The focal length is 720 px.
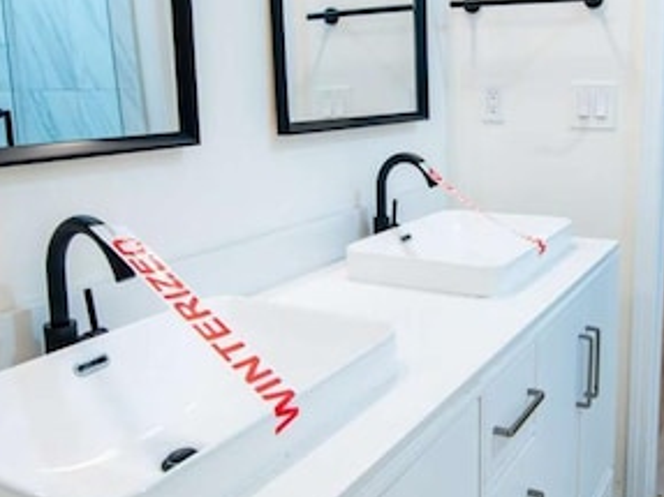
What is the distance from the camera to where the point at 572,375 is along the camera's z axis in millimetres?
1500

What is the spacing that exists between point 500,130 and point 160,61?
111 cm

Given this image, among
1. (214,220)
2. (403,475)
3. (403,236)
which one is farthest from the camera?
(403,236)

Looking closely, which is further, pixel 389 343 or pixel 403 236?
pixel 403 236

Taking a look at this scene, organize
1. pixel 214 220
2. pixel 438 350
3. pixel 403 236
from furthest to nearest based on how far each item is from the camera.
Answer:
pixel 403 236 → pixel 214 220 → pixel 438 350

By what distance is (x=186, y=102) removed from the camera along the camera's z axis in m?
1.28

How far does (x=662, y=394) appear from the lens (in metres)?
2.69

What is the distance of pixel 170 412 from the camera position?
108 centimetres

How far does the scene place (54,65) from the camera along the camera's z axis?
1116 mm

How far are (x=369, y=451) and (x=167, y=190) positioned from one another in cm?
64

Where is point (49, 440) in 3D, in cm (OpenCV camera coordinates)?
(-33, 23, 96)

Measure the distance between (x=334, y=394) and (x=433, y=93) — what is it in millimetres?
1311

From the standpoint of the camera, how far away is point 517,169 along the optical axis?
2033 millimetres

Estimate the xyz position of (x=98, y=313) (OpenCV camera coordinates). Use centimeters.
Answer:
(-34, 9, 116)

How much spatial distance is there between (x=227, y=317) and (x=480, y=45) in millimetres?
1216

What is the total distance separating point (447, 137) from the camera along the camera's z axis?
2100 mm

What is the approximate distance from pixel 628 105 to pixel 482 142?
0.44m

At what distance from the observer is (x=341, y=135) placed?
5.49ft

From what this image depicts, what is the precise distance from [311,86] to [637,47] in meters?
0.87

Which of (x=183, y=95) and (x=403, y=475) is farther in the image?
(x=183, y=95)

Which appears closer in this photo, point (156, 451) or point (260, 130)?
point (156, 451)

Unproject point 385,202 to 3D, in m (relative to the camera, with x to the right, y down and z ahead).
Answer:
(0.13, -0.11, 1.74)

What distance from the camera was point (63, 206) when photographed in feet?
3.70
